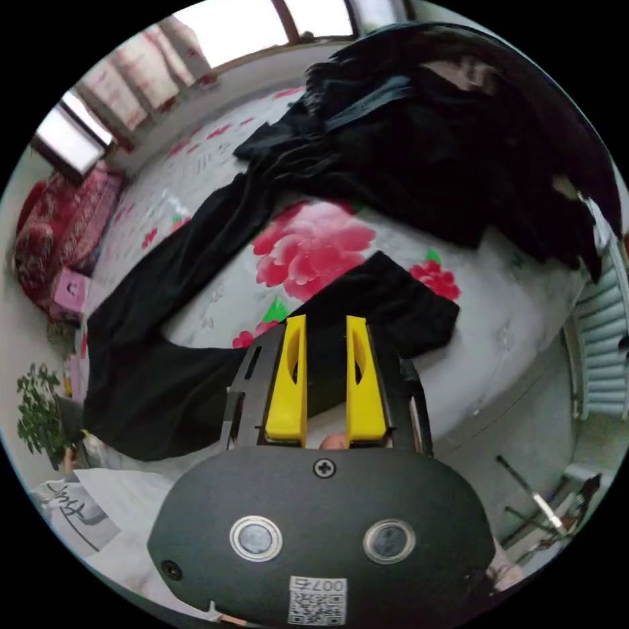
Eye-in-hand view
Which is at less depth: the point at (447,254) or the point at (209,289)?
point at (447,254)
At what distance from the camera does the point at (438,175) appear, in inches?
9.9
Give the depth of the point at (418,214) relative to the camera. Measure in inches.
12.2
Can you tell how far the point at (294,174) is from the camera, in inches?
15.1
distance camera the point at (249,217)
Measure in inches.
16.3
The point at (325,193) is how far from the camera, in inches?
15.3
